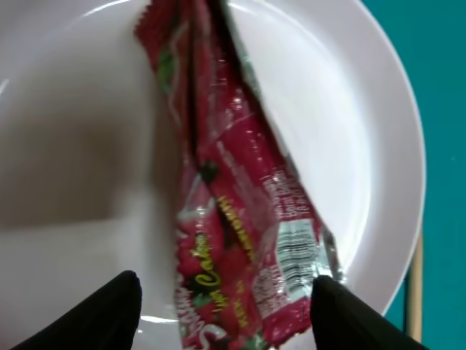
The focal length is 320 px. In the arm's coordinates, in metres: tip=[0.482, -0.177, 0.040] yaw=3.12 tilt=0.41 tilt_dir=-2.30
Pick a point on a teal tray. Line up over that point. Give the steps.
Teal tray: pixel (462, 39)
Going straight down, the gripper lands at: (219, 280)
Error right in the image ≈ 0.128 m
Error up in the image ≈ 0.092 m
Image right, in the arm's axes = (cos(yaw), sin(yaw)) = (cos(3.12), sin(3.12)) = (-1.000, 0.022)
Image up, in the arm's axes = (-sin(yaw), cos(yaw)) = (-0.022, -1.000)
Move = error right * image right + error up * image up = 0.128 * (-1.000, 0.022) + 0.092 * (-0.022, -1.000) = (-0.130, -0.089) m
Goal = tip + move = (0.482, -0.177) + (-0.130, -0.089) = (0.352, -0.266) m
Length of the move = sqrt((-0.130)^2 + (-0.089)^2) = 0.158 m
Already lined up (within 0.02 m)? 0.158 >= 0.02, so no
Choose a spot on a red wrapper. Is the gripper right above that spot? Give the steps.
Red wrapper: pixel (250, 252)
Going straight down, the gripper lands at: (219, 280)
Error right in the image ≈ 0.008 m
Error up in the image ≈ 0.010 m
Image right, in the arm's axes = (cos(yaw), sin(yaw)) = (cos(3.12), sin(3.12)) = (-1.000, 0.022)
Image up, in the arm's axes = (-sin(yaw), cos(yaw)) = (-0.022, -1.000)
Move = error right * image right + error up * image up = 0.008 * (-1.000, 0.022) + 0.010 * (-0.022, -1.000) = (-0.008, -0.010) m
Goal = tip + move = (0.482, -0.177) + (-0.008, -0.010) = (0.474, -0.187) m
Length of the move = sqrt((-0.008)^2 + (-0.010)^2) = 0.013 m
Lined up (within 0.02 m)? 0.013 < 0.02, so yes
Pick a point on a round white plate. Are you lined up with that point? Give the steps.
Round white plate: pixel (46, 145)
Going straight down, the gripper lands at: (219, 280)
Error right in the image ≈ -0.055 m
Error up in the image ≈ 0.042 m
Image right, in the arm's axes = (cos(yaw), sin(yaw)) = (cos(3.12), sin(3.12)) = (-1.000, 0.022)
Image up, in the arm's axes = (-sin(yaw), cos(yaw)) = (-0.022, -1.000)
Move = error right * image right + error up * image up = -0.055 * (-1.000, 0.022) + 0.042 * (-0.022, -1.000) = (0.054, -0.043) m
Goal = tip + move = (0.482, -0.177) + (0.054, -0.043) = (0.536, -0.220) m
Length of the move = sqrt(0.054^2 + (-0.043)^2) = 0.069 m
Lined up (within 0.02 m)? 0.069 >= 0.02, so no
